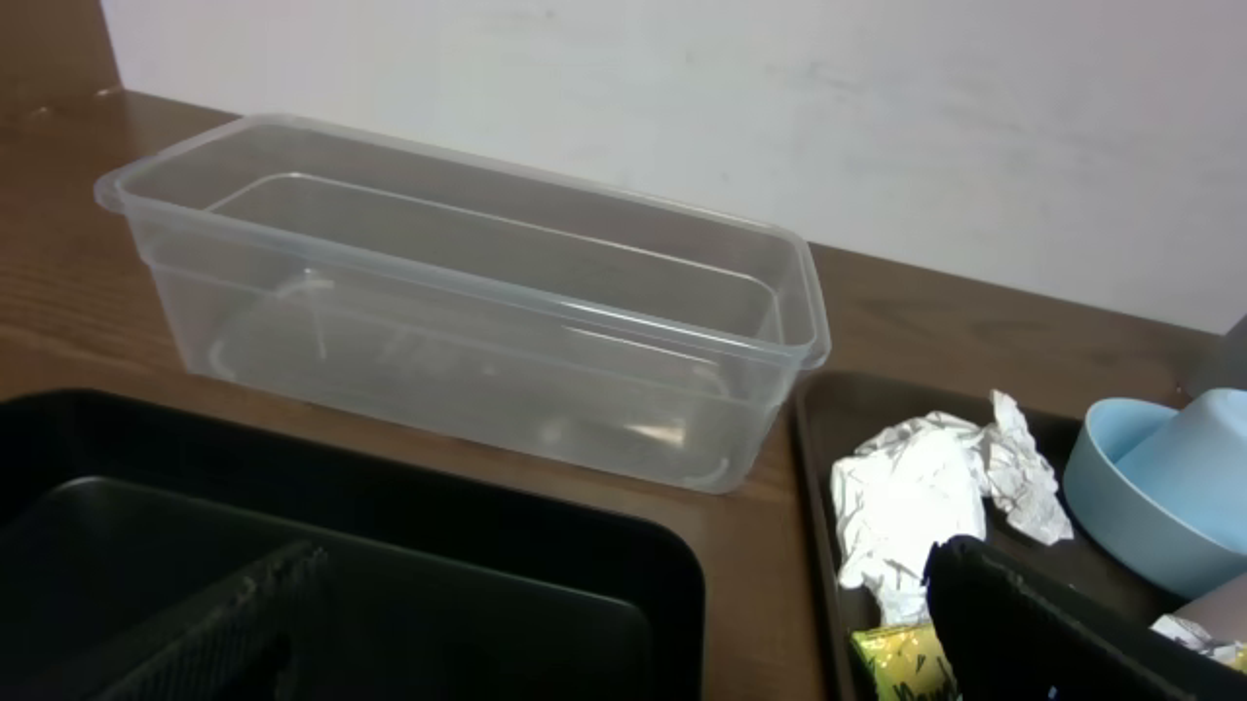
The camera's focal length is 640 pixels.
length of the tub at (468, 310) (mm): 284
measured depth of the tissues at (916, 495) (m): 0.29
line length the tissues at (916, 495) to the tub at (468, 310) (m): 0.22
